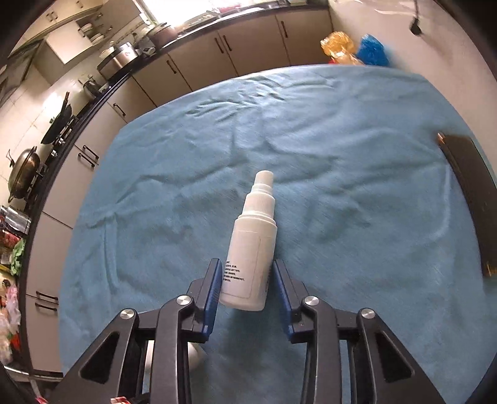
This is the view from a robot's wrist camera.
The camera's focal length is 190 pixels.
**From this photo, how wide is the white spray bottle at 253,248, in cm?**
2.9

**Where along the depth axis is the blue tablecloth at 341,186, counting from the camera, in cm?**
14.1

